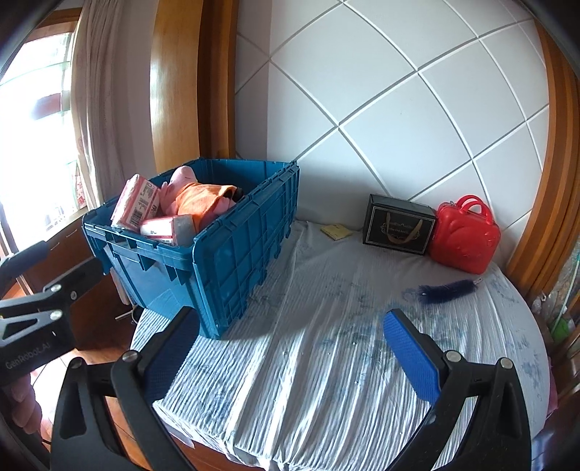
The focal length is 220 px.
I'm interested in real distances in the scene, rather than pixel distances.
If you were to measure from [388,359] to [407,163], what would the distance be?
28.41 inches

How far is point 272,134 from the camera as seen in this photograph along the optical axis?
86.2 centimetres

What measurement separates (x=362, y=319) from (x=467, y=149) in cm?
80.5

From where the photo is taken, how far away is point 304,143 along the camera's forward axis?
848 millimetres

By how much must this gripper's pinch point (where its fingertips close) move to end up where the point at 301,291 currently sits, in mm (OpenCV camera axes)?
(34, 99, 513)

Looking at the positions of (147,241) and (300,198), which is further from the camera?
(300,198)

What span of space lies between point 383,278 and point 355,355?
0.321 metres

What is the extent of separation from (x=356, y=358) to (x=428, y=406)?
223 millimetres

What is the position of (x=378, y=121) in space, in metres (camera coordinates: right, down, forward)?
(0.342, -0.474, 0.718)

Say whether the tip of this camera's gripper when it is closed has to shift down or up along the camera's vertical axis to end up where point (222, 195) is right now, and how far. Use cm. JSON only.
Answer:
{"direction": "up", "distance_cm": 12.1}

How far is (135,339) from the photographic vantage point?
44.4cm

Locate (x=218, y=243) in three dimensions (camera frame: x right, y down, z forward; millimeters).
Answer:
(-108, -2, 326)

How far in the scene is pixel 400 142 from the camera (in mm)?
735

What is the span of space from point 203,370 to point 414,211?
2.785 ft

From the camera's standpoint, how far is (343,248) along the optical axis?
832mm

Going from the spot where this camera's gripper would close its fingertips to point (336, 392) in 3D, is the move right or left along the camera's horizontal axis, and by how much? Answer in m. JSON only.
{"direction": "right", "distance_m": 0.096}

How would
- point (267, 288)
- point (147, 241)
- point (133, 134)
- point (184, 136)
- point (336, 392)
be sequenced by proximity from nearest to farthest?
point (147, 241) → point (336, 392) → point (267, 288) → point (184, 136) → point (133, 134)

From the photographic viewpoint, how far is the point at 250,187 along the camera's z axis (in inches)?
32.50

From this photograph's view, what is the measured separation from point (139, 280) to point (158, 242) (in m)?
0.209

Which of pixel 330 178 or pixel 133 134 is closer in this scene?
pixel 330 178

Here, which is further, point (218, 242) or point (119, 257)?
point (119, 257)

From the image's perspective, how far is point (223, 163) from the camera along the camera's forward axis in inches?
31.74

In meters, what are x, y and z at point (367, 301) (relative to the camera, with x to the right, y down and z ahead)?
(0.228, 0.166, 0.611)

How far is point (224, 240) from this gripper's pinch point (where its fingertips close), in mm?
236

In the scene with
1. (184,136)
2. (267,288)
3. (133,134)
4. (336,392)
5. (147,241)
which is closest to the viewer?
(147,241)

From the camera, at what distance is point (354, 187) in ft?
2.919

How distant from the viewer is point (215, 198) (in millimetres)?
360
